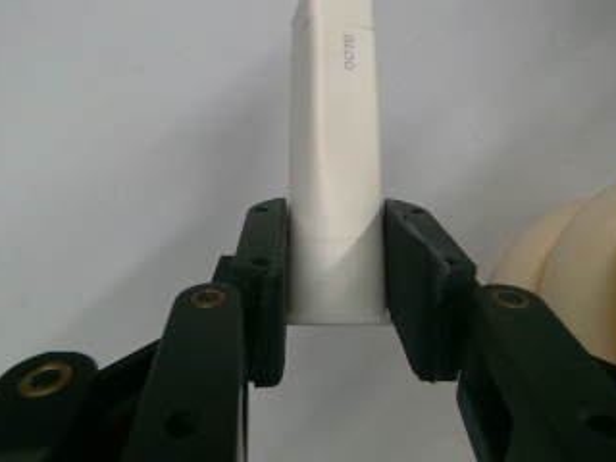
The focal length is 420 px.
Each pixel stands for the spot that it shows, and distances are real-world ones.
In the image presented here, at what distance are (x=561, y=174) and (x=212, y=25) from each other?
0.567 feet

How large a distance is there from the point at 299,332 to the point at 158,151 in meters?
0.094

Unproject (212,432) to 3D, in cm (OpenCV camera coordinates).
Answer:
(-1.1, 2.3, 4.7)

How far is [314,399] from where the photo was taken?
0.515 feet

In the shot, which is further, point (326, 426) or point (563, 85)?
point (563, 85)

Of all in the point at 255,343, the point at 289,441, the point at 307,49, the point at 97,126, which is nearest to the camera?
the point at 255,343

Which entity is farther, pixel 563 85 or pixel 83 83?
pixel 563 85

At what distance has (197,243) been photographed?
167 millimetres

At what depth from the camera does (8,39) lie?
0.180 metres

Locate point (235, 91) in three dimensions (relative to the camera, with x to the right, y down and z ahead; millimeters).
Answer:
(-32, -62, 184)

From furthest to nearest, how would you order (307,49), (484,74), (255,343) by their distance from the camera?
1. (484,74)
2. (307,49)
3. (255,343)

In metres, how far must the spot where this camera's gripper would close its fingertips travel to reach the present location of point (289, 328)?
0.060

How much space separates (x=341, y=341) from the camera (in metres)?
0.163

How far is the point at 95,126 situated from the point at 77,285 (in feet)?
0.220

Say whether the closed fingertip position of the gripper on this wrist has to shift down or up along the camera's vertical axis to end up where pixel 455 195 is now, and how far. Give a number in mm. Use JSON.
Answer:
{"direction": "up", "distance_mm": 23}

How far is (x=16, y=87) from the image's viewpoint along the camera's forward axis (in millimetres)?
175

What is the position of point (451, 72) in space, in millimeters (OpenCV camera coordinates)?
(68, -75, 196)

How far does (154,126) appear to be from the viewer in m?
0.177

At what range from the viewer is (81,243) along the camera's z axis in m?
0.162

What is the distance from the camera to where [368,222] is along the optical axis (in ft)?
0.296

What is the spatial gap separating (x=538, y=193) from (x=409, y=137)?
6.3 centimetres

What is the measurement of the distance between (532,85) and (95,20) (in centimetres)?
20.5

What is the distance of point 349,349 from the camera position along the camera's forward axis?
0.533 feet

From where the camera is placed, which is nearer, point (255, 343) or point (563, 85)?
point (255, 343)

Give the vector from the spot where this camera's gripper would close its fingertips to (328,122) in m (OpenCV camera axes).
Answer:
(-0.005, -0.031, -0.022)

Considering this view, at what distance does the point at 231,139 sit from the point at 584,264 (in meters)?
0.135

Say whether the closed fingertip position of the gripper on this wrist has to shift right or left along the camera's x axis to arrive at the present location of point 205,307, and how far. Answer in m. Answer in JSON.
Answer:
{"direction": "left", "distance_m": 0.026}
